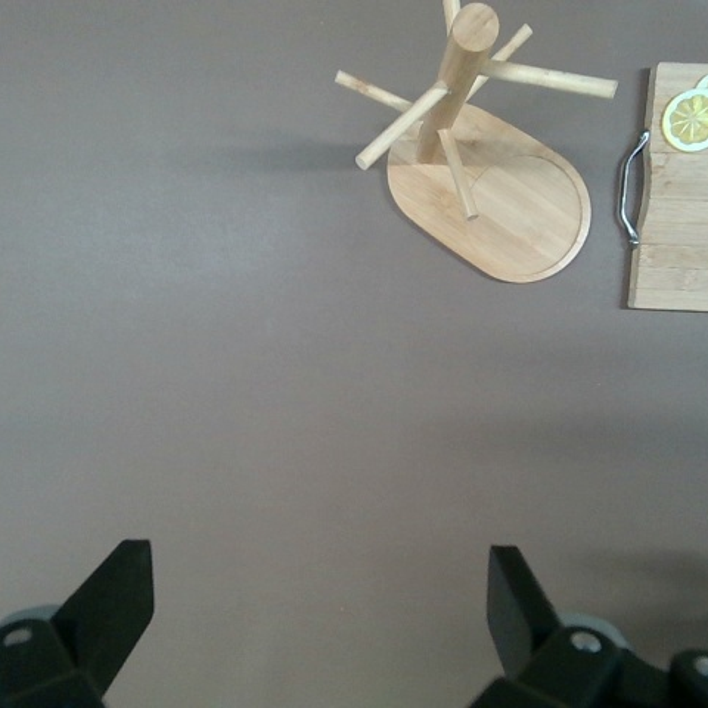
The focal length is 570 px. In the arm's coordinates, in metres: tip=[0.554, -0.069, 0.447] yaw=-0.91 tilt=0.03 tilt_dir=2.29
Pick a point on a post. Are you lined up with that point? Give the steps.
Post: at (475, 28)
Where the gripper would land: (360, 380)
Gap right in the image ≈ 0.072 m
Gap up in the image ≈ 0.220 m
Image right, in the arm's axes = (cos(yaw), sin(yaw)) = (cos(-0.91), sin(-0.91)) = (0.614, -0.790)
Image up, in the arm's axes = (-sin(yaw), cos(yaw)) = (0.790, 0.614)
Move = gap right · image right + gap up · image up = 0.072 · (0.614, -0.790) + 0.220 · (0.790, 0.614) = (0.218, 0.078) m
Target = tip + move = (0.554, -0.069) + (0.218, 0.078) = (0.772, 0.009) m
Distance to move = √(0.218² + 0.078²) = 0.232 m
Lined up (within 0.02 m)? 0.232 ≥ 0.02, so no
